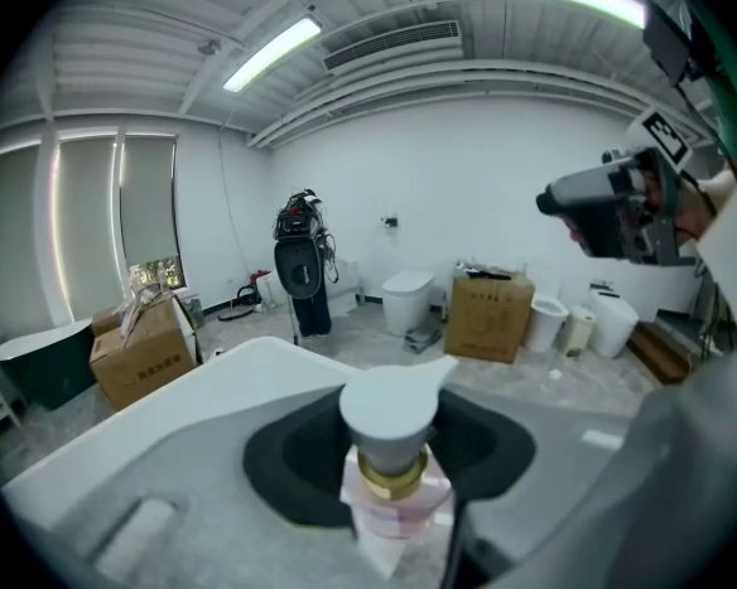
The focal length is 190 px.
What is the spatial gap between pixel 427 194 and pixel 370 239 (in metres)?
0.870

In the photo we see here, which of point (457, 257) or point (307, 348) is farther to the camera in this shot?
point (457, 257)

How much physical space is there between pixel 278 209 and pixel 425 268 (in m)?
2.606

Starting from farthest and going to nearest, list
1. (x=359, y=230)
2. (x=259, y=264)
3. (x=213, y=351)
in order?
(x=259, y=264)
(x=359, y=230)
(x=213, y=351)

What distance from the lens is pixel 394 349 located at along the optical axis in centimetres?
159.4

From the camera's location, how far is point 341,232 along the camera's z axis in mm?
2541

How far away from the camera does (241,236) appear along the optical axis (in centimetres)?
265.1

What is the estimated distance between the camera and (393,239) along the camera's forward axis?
2.241 m

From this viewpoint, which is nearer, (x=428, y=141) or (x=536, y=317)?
(x=536, y=317)

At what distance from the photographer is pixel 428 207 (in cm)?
194.8

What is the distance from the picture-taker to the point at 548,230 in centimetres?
142.8

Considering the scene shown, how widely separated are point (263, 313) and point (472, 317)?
94.97 inches

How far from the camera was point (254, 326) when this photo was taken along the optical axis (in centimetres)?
204.8

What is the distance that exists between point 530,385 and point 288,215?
218.2 centimetres

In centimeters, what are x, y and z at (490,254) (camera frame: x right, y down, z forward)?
(128.9, -42.9, 178.8)

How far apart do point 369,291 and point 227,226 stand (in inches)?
91.91

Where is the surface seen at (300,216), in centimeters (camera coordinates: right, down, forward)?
(-50.6, -57.9, 133.1)

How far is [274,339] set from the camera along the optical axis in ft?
2.272

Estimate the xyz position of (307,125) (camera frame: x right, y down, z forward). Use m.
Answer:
(-0.926, -2.449, 2.183)

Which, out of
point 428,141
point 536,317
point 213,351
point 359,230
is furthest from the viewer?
point 359,230

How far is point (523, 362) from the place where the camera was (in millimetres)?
1258

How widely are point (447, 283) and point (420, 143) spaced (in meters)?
1.643

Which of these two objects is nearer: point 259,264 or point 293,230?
point 293,230
